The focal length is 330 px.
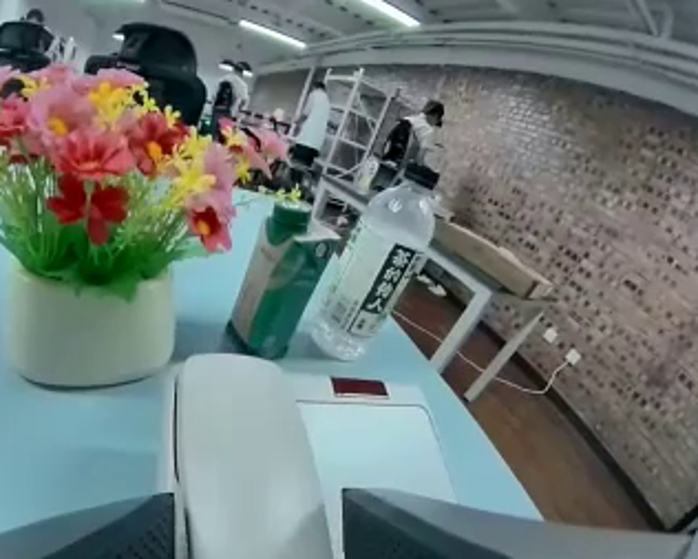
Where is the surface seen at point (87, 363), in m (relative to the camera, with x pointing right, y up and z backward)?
(-0.158, -0.048, -0.158)

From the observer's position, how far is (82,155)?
95 millimetres

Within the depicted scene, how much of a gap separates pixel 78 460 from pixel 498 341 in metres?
3.351

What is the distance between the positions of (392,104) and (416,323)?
3.550m

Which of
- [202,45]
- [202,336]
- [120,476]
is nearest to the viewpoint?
[120,476]

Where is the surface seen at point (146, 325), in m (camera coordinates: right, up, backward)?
(-0.125, -0.027, -0.181)

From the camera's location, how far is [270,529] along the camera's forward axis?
0.080 metres

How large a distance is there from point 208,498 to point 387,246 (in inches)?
9.49

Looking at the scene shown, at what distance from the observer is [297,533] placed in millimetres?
87

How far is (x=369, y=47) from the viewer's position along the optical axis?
15.366 ft

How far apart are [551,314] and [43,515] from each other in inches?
128.60

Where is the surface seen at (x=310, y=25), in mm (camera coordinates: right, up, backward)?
(-398, 3923, -4622)

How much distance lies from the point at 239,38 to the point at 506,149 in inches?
168.48

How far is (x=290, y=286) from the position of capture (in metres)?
0.243

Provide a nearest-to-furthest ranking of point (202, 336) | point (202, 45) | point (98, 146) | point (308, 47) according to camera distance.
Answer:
point (98, 146), point (202, 336), point (202, 45), point (308, 47)

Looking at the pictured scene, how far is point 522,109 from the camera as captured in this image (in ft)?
10.475

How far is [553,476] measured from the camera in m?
1.693

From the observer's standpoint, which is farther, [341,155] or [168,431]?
[341,155]

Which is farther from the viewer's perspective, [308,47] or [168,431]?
[308,47]

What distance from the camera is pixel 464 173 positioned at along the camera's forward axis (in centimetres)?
370.5

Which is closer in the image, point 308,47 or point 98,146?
point 98,146

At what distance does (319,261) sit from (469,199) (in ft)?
12.195

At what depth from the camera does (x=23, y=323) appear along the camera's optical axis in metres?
0.135
